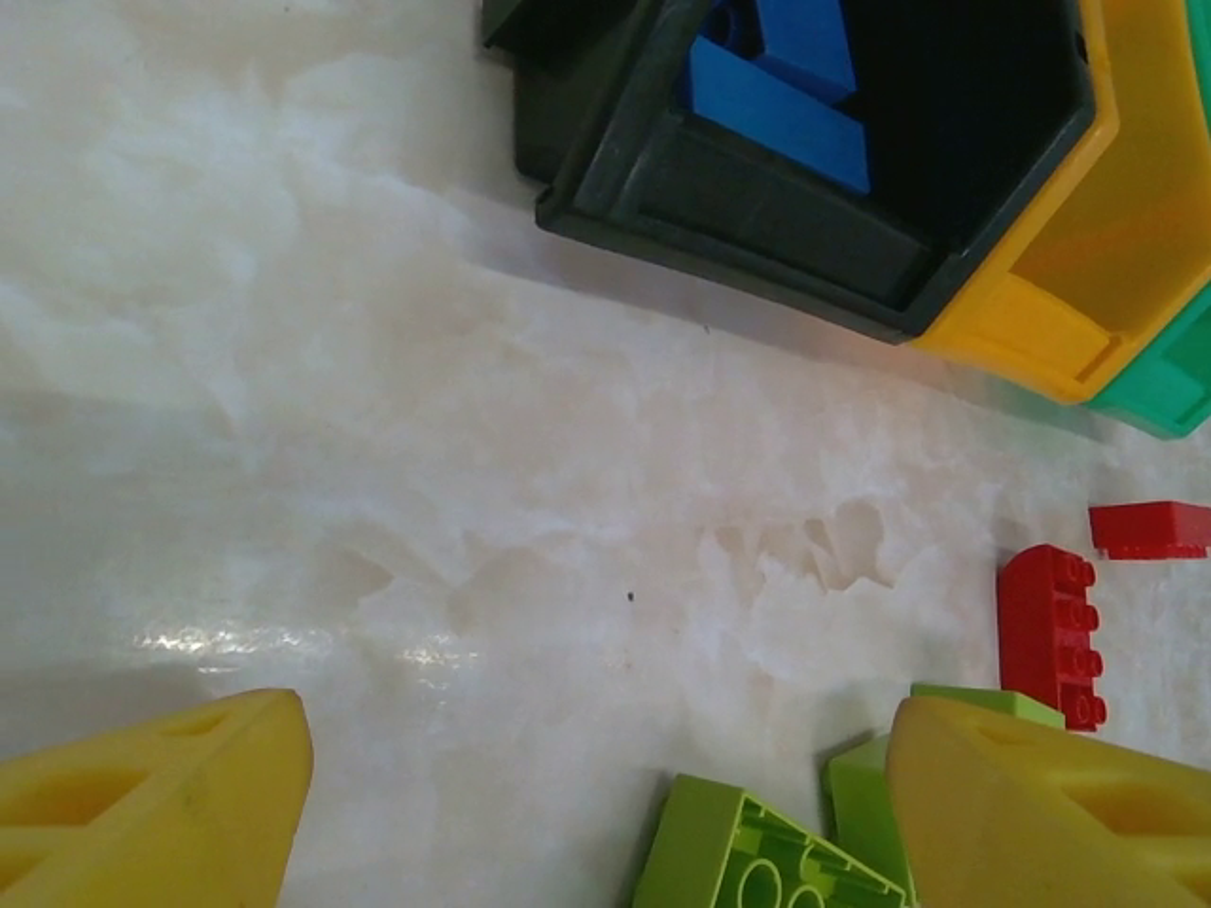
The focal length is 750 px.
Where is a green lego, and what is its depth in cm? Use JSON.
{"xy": [725, 852], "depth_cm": 14.0}
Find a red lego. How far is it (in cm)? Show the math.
Position in the image: (1049, 619)
Edges: (1000, 643), (1088, 636)
Size in pixels = sqrt((1088 - 1000)^2 + (643 - 636)^2) = 88 px
Physical size ≈ 3.3 cm
Depth = focal length * physical size / size in pixels = 750 * 3.3 / 88 = 28.1 cm
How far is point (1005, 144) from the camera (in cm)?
17.8
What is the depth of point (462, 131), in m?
0.158
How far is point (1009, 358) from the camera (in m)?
0.230
